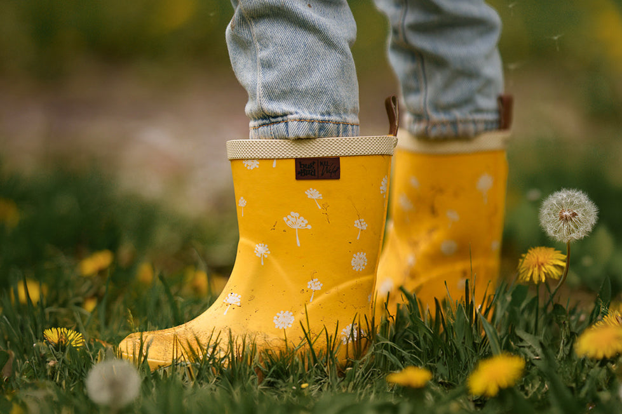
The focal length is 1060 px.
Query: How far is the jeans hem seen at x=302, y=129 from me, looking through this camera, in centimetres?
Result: Approximately 79.8 cm.
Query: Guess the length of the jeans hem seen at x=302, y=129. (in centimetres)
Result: It's about 8.2 cm long.
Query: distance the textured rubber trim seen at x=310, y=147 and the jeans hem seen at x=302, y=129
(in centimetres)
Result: About 1.9 cm, straight-line.
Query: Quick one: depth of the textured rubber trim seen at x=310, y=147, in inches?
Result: Around 31.9 in.
